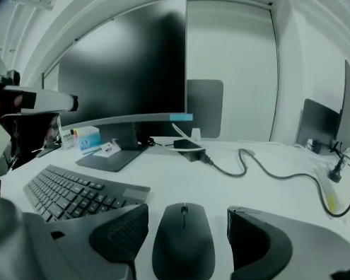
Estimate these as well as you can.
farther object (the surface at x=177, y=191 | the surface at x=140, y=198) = surface at x=177, y=191
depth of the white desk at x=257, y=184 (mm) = 170
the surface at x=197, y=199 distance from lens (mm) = 160
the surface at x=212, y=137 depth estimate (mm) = 443
